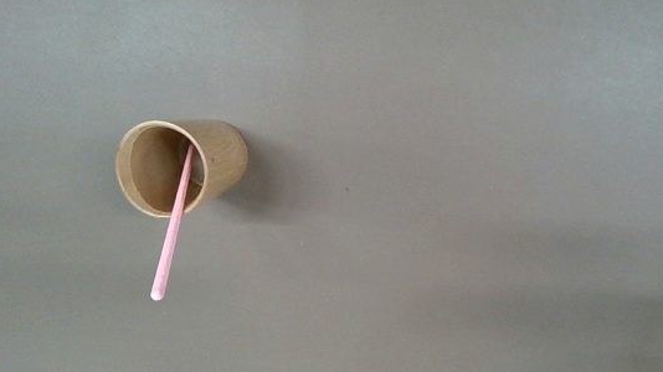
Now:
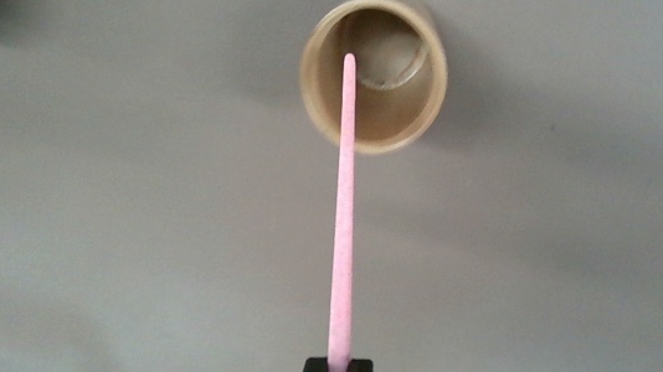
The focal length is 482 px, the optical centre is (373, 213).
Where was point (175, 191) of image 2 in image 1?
[86, 298]
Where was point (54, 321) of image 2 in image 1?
out of view
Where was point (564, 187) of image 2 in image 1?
[373, 234]
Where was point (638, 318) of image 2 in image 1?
[478, 332]
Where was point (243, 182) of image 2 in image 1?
[137, 280]
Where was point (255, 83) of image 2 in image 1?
[131, 203]
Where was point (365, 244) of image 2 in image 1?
[240, 312]
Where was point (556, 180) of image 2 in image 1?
[366, 229]
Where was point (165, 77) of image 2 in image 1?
[68, 211]
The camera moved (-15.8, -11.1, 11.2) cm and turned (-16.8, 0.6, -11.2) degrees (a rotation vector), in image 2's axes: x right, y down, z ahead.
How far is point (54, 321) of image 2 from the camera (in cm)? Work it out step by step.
Match in image 1: out of view, so can't triangulate
Estimated depth ≈ 52.7 cm
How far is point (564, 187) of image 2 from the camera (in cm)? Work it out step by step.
Match in image 1: (373, 234)
Lens distortion: small
Without the rotation = (373, 234) rotated by (16.8, -0.6, 11.2) degrees = (378, 90)
Shift in x = 378 - 564 = -186 px
Pixels from centre = 378 - 373 = 5 px
Depth = (focal length * move right - pixels from centre * move ahead) / shift = (482 * (-15.8) - 5 * 11.2) / (-186) = (-7615.6 - 56) / (-186) = -7671.6 / (-186) = 41.2 cm
